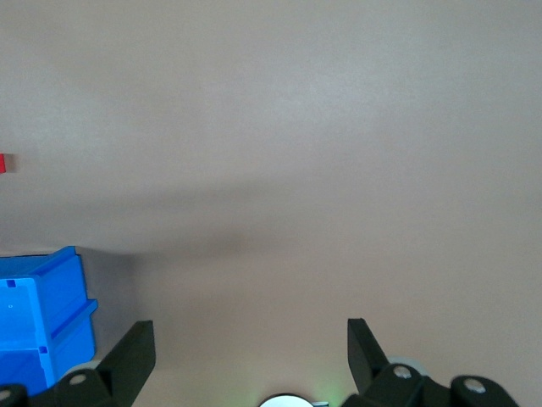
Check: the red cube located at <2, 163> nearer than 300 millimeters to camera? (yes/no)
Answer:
No
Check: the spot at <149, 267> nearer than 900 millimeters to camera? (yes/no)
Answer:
Yes
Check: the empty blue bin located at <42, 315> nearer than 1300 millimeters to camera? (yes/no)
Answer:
Yes
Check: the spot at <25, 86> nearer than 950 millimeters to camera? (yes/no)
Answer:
Yes
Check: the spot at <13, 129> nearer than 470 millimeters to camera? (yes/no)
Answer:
No
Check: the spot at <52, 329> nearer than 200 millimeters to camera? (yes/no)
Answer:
No
